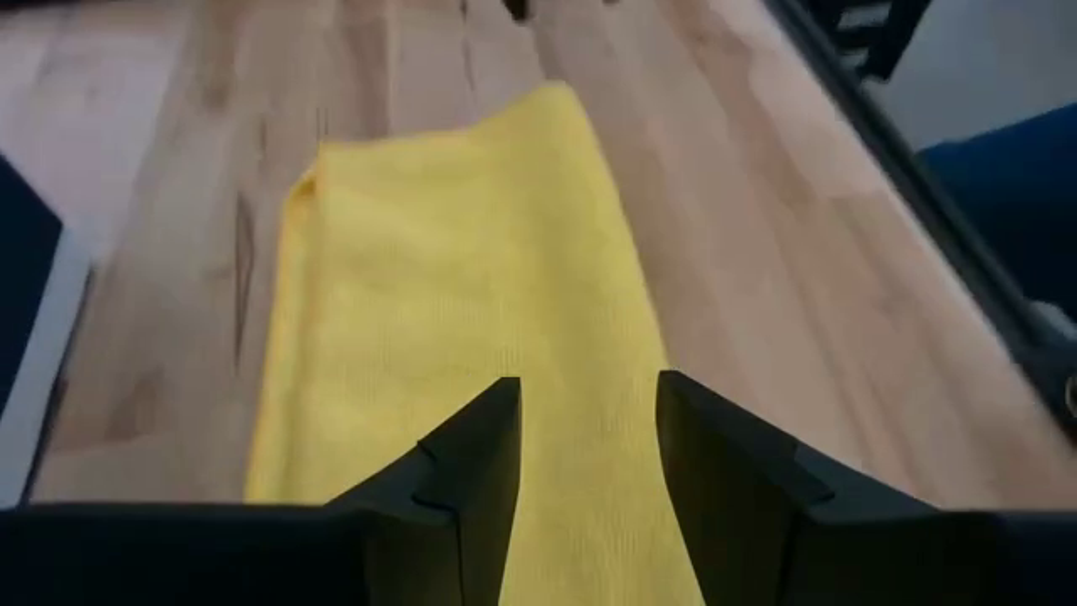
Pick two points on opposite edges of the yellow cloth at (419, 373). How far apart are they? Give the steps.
Physical span ~ 15.5 cm
Edges: (262, 397), (658, 338)
Apparent span = sqrt((658 - 262)**2 + (397 - 338)**2) = 400 px
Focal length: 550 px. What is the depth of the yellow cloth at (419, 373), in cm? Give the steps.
Depth = focal length * physical span / apparent span = 550 * 15.5 / 400 = 21.3 cm
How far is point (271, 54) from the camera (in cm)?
34.1
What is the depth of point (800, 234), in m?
0.24
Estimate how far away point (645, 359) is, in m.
0.20
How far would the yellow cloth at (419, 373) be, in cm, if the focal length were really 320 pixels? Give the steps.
Depth = focal length * physical span / apparent span = 320 * 15.5 / 400 = 12.4 cm
